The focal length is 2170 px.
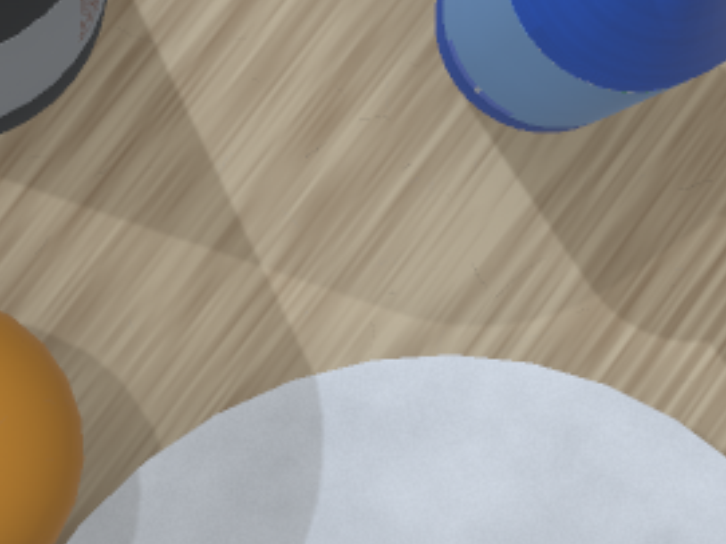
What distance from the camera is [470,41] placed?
1.821 ft

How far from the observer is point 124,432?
1.908ft

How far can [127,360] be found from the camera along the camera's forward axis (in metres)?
0.58

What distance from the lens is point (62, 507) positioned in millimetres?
528

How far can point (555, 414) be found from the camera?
1.908ft
